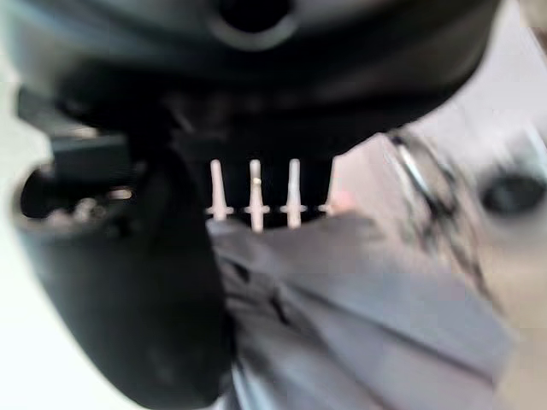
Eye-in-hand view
Prompt: Determine whether point (207, 233) or point (446, 314) is closer to the camera.
Response: Point (207, 233).

Prompt: depth check: point (173, 264) vs point (334, 373), which is farther
Response: Point (334, 373).

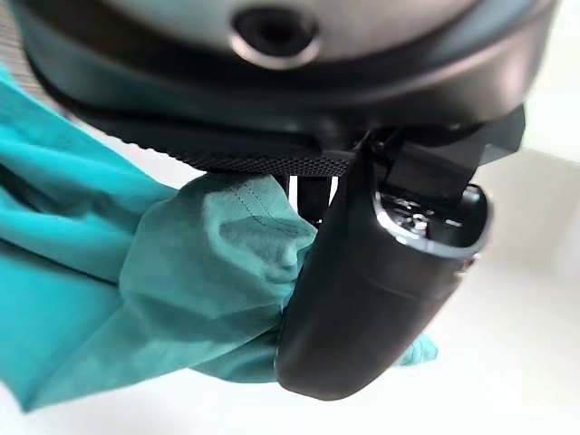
Prompt: Determine whether point (380, 322) or point (140, 273) is closer to the camera.
Response: Point (380, 322).

Prompt: depth check: point (346, 229) vs point (334, 382), which is farther
Response: Point (334, 382).

